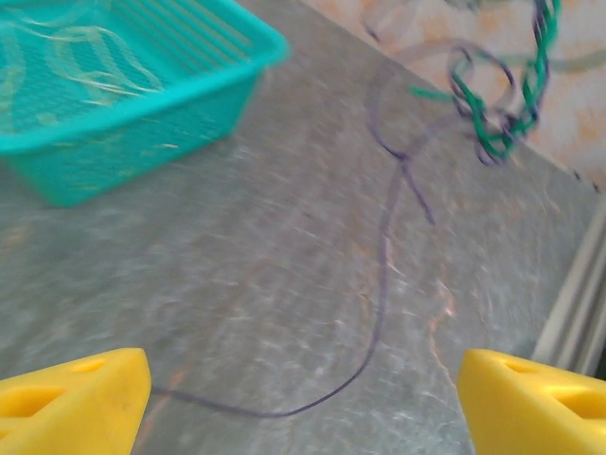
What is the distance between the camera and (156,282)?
28.5 cm

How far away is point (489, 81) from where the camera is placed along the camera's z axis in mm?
598

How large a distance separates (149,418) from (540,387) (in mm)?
230

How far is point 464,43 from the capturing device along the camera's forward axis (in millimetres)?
594

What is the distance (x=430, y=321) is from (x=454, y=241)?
104 mm

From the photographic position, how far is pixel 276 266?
1.039 ft

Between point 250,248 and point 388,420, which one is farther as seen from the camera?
point 250,248

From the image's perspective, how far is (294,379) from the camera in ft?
0.87

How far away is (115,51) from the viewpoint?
439mm

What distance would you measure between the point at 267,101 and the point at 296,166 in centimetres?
11.2

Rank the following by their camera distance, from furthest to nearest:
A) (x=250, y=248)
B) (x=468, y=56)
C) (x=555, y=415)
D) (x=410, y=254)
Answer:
(x=468, y=56) > (x=410, y=254) > (x=250, y=248) > (x=555, y=415)

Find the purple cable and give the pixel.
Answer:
[382,284]

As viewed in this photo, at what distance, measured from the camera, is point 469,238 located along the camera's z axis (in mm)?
388

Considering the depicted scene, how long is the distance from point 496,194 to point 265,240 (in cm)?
29.4

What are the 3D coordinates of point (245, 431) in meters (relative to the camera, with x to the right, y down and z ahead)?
(-0.034, 0.131, 0.238)

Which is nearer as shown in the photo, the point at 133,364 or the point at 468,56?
the point at 133,364

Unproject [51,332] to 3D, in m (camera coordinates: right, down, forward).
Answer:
(-0.166, 0.070, 0.248)

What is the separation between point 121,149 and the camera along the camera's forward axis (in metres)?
0.28
